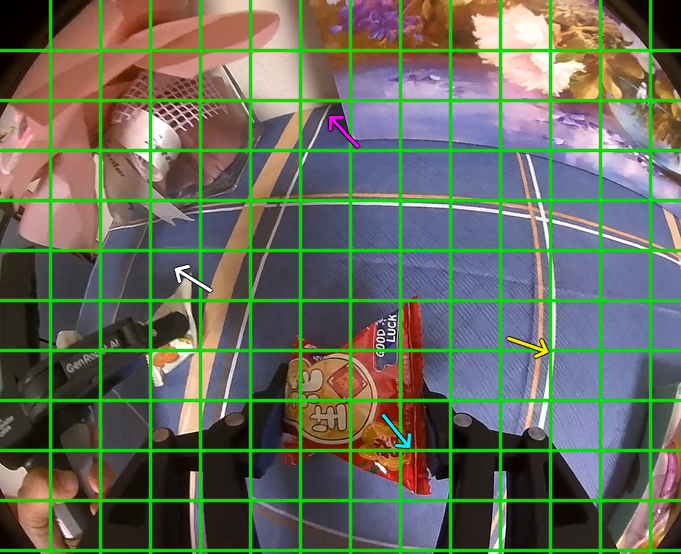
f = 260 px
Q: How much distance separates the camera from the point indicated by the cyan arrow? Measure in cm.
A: About 8.1 cm
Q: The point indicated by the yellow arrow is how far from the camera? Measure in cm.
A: About 11.6 cm
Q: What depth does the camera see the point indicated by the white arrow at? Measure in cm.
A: About 22.0 cm
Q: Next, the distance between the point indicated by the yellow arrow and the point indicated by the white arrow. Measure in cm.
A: About 30.9 cm
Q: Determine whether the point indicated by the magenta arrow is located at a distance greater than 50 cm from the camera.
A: No
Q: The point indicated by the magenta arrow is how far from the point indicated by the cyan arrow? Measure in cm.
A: About 29.2 cm
